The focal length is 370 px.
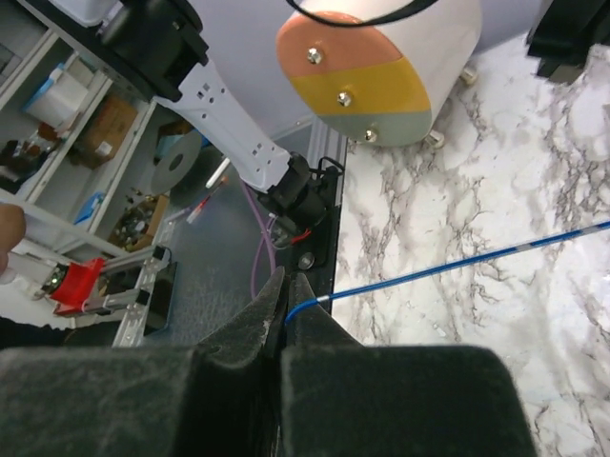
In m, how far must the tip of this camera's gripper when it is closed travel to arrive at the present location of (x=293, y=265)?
0.47

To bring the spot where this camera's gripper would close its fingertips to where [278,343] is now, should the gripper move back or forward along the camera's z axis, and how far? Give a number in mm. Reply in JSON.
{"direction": "back", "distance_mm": 71}

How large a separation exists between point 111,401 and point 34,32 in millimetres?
2724

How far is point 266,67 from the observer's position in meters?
0.74

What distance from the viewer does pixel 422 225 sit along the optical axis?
0.51m

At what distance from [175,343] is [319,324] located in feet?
2.30

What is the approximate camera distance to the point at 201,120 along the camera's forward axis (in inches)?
16.11

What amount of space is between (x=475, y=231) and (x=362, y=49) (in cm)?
25.8

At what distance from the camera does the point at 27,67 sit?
1.93 meters

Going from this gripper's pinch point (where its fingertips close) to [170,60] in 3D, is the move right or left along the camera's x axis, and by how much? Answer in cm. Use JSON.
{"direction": "left", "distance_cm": 12.3}

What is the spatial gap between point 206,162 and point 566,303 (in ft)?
2.85

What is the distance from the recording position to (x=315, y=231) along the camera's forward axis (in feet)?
2.04

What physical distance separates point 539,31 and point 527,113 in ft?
1.55

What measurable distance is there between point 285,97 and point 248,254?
1.147ft

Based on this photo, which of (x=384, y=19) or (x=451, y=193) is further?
(x=451, y=193)

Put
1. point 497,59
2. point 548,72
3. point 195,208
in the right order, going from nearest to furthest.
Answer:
point 548,72 → point 497,59 → point 195,208

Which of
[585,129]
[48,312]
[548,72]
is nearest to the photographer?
[548,72]

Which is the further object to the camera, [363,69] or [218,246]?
[218,246]

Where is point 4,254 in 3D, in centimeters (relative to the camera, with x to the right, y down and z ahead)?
(-72.8, 5.6, 88.4)

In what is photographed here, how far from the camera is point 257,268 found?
2.207 ft

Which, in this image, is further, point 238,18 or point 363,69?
point 238,18

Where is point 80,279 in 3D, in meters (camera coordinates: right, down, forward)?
(-0.621, 0.132, 1.011)

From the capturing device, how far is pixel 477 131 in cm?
53.0

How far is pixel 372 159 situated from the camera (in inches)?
25.06

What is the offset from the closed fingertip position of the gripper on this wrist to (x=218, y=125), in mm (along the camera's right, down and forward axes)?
(-95, -140, 274)

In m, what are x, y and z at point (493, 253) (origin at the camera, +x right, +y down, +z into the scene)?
(0.209, 0.025, 0.419)

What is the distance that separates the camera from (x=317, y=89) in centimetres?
54.7
